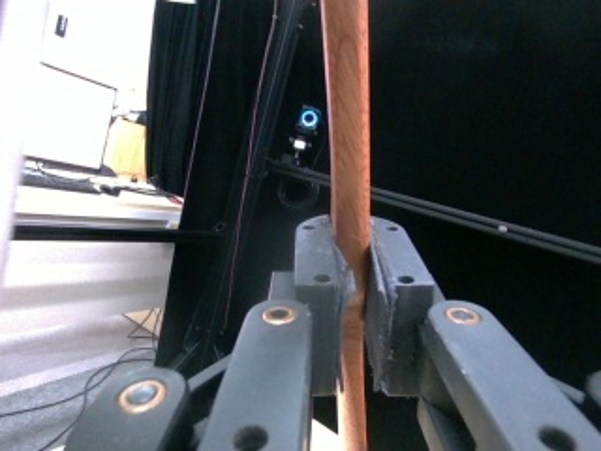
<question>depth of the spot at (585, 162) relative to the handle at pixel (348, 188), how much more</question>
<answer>Estimated 91.3 centimeters.</answer>
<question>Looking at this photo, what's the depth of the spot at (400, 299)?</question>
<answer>Around 7.7 centimeters.</answer>
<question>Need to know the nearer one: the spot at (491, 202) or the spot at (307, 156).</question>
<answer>Pretty sure it's the spot at (491, 202).</answer>
